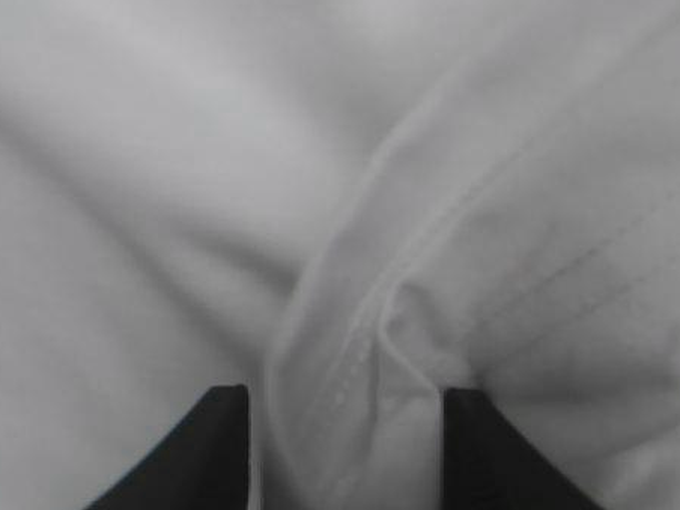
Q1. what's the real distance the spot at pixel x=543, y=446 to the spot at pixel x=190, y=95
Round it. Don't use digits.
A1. eight centimetres

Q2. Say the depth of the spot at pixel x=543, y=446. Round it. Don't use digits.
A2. twelve centimetres

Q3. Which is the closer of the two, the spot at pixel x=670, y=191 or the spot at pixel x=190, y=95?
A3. the spot at pixel x=670, y=191

